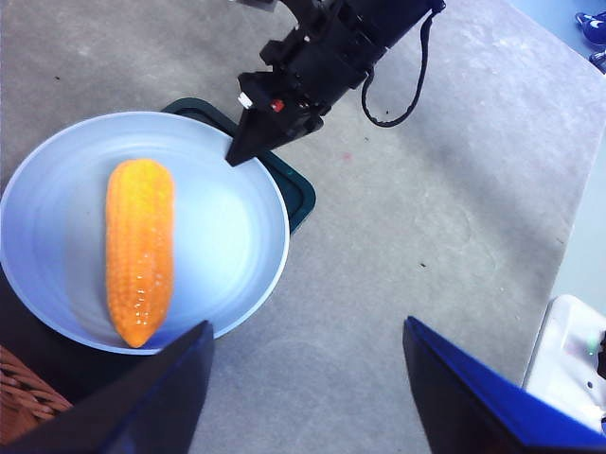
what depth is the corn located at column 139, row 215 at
Close to 31 cm.
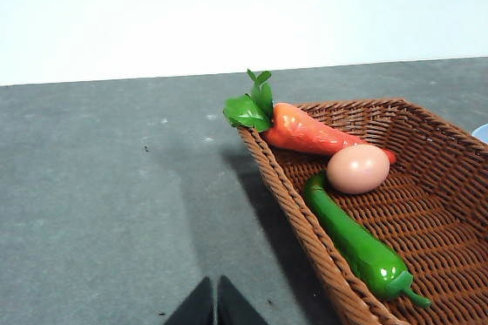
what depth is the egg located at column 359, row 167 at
Close to 35 cm.
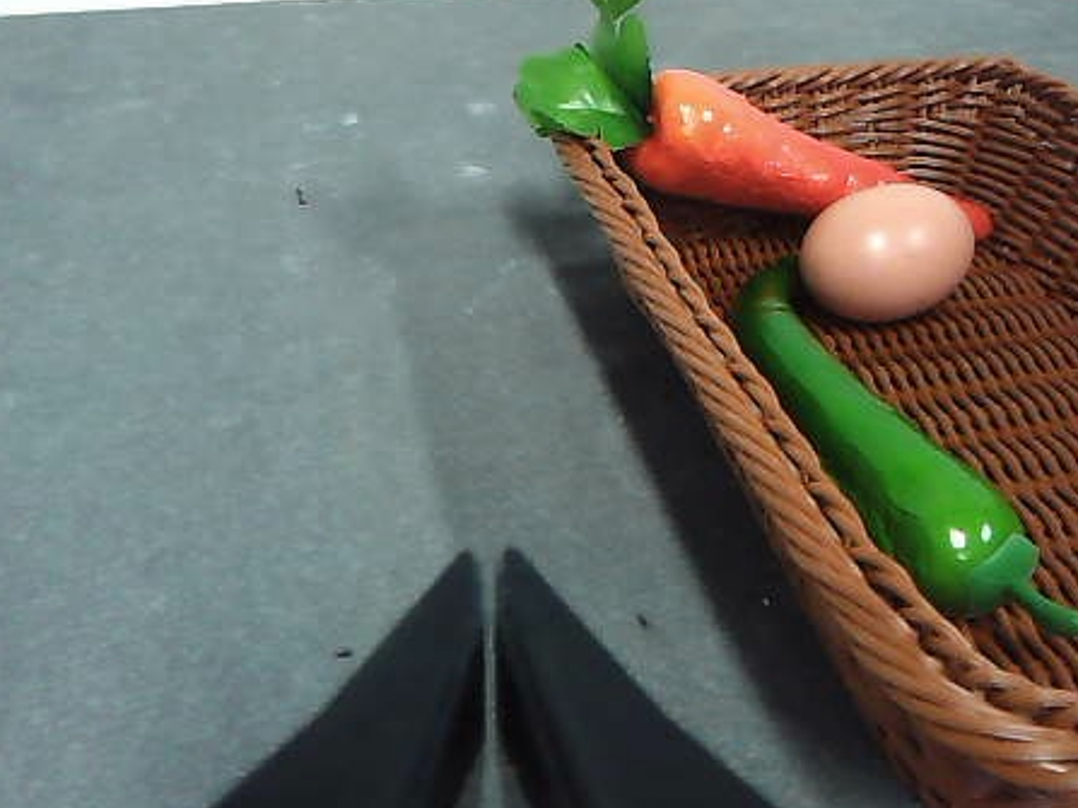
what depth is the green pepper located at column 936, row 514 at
Close to 26 cm.
